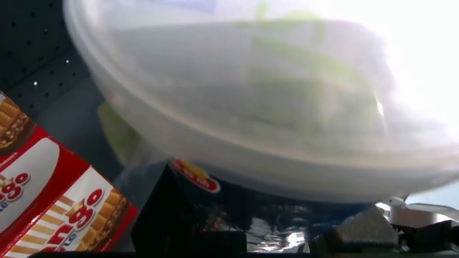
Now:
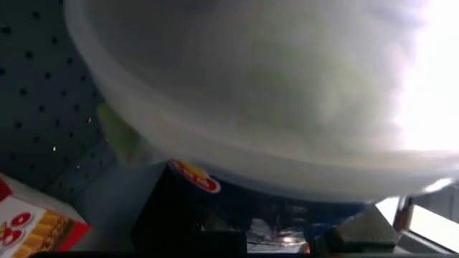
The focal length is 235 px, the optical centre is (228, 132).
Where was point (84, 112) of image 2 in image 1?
[41, 22]
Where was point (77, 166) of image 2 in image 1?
[35, 82]
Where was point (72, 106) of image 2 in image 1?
[28, 11]
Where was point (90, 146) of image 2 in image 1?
[49, 61]
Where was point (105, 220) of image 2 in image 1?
[66, 133]
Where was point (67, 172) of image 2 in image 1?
[26, 83]
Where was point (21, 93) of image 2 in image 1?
out of view
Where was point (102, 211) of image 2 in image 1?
[63, 126]
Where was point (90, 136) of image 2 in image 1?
[49, 50]
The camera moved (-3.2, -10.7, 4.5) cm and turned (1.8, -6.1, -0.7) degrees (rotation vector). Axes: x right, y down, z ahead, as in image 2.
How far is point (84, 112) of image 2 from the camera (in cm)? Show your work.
Match in image 1: (41, 22)
Lens distortion: small
With the camera's turn undone = (41, 22) rotated by (-1.8, 6.1, 0.7) degrees = (82, 36)
Parallax in y = 36 - 112 = -76 px
Pixels from centre = 36 - 132 = -96 px
Depth = (focal length × move down - pixels from centre × move ahead) / parallax = (235 × (-10.7) - (-96) × 4.5) / (-76) = (-2514.5 - (-432)) / (-76) = -2082.5 / (-76) = 27.4 cm
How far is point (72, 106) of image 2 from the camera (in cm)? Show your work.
Match in image 1: (28, 11)
Lens distortion: small
With the camera's turn undone = (28, 11) rotated by (-1.8, 6.1, 0.7) degrees = (71, 27)
Parallax in y = 27 - 106 = -79 px
Pixels from centre = 27 - 132 = -105 px
Depth = (focal length × move down - pixels from centre × move ahead) / parallax = (235 × (-10.7) - (-105) × 4.5) / (-79) = (-2514.5 - (-472.5)) / (-79) = -2042 / (-79) = 25.8 cm
